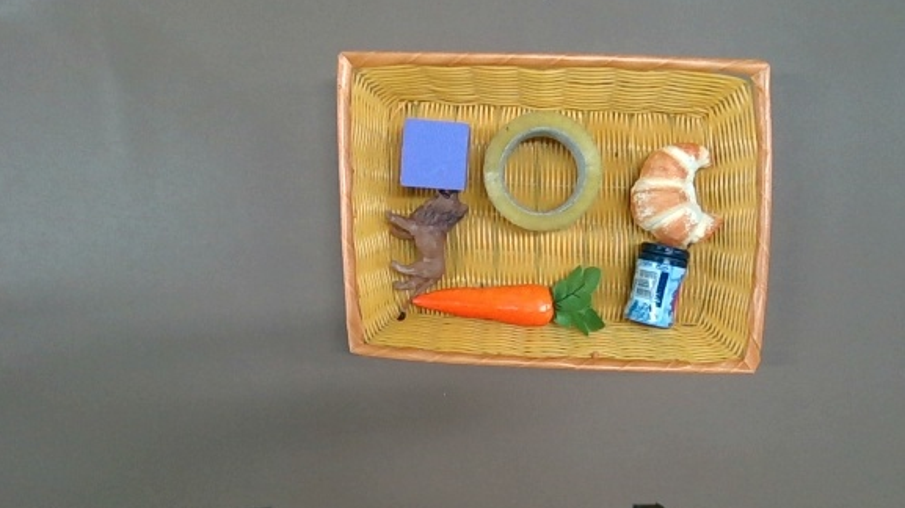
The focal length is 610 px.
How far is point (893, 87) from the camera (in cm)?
59.6
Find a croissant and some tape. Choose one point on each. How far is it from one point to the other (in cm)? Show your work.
Croissant: pixel (668, 214), depth ≈ 57.1 cm
Tape: pixel (557, 127), depth ≈ 56.9 cm
Gap in the image plane ≈ 13.2 cm
Depth gap = 57.1 − 56.9 = 0.2 cm
Total distance = √(gap in the image plane² + depth gap²) = √(13.2² + 0.2²) = 13.2 cm
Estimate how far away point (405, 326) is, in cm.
60.9
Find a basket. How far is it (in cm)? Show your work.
Pixel: (640, 105)
Edges: (342, 208), (768, 215)
Apparent size = √((768 − 342)² + (215 − 208)²) = 426 px
Actual size ≈ 39.3 cm
Depth = focal length × actual size ÷ apparent size = 610 × 39.3 ÷ 426 = 56.3 cm
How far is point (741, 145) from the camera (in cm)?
56.7
